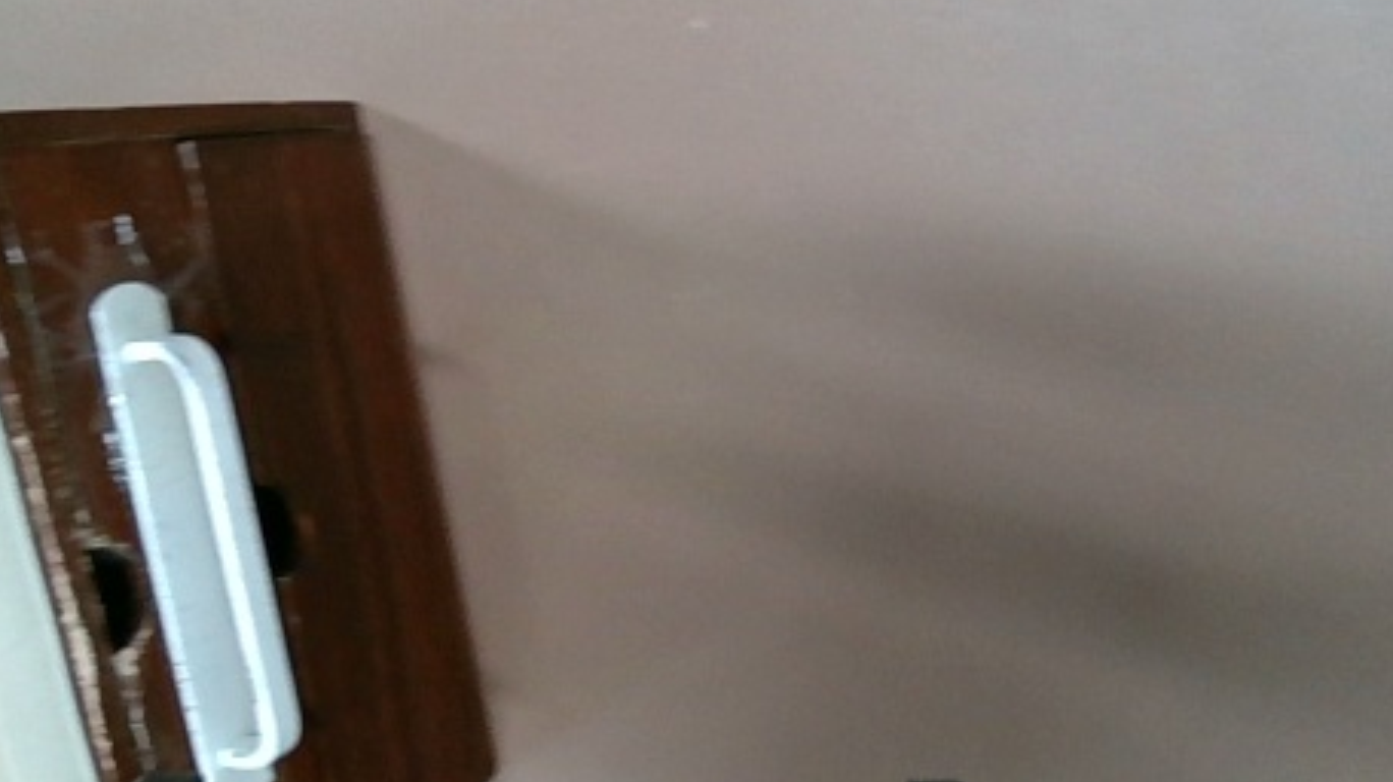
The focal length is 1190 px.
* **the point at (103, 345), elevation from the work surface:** 175mm
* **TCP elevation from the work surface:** 334mm
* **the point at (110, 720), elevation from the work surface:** 209mm
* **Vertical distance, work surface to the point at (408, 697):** 58mm
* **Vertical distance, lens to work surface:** 457mm
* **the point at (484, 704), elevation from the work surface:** 0mm
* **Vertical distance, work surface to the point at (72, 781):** 226mm
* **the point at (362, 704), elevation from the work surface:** 89mm
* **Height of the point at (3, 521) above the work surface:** 222mm
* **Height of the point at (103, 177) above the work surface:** 156mm
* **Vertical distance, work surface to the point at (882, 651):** 0mm
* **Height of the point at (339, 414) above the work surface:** 63mm
